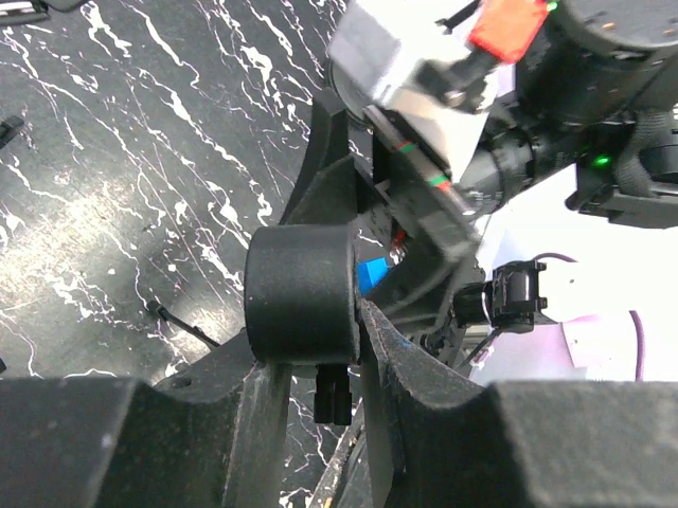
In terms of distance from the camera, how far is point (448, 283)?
19.7 centimetres

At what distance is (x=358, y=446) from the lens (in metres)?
0.472

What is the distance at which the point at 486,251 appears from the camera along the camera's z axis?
71.7 cm

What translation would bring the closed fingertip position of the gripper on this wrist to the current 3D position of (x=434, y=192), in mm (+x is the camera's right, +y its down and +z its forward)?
(47, -46, 30)

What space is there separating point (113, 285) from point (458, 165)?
282 mm

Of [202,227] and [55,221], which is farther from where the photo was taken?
[202,227]

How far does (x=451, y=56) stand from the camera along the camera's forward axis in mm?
137

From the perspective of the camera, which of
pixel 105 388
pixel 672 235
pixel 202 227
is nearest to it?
pixel 105 388

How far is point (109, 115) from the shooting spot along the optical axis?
1.156 ft

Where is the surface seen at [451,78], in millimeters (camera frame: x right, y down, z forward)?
(40, -59, 136)

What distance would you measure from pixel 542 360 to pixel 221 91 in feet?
2.375

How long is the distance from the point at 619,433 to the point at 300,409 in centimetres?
42.0

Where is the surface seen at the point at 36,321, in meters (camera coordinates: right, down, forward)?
(-0.212, 0.046, 0.295)

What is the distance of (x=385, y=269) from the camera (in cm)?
49.3

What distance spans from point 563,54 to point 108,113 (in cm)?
34.1

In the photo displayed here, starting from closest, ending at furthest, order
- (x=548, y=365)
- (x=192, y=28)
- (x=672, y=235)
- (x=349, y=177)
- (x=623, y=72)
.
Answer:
(x=623, y=72), (x=349, y=177), (x=192, y=28), (x=672, y=235), (x=548, y=365)

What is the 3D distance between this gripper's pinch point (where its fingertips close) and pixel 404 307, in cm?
9.0

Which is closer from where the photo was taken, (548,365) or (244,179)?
(244,179)

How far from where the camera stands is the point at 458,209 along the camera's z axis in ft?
0.574

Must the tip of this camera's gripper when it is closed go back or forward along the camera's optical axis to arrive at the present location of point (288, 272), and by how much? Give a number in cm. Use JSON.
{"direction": "back", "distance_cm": 7.8}

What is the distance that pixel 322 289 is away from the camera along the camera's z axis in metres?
0.072

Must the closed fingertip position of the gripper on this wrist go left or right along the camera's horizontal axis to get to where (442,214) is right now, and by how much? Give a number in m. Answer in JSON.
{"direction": "right", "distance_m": 0.049}

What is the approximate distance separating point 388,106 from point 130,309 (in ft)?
0.918

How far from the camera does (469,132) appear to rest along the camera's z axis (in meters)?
0.169

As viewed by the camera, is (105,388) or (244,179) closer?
(105,388)

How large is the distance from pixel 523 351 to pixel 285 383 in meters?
0.733

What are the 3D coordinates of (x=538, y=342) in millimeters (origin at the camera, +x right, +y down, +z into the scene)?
(393, 161, 780)
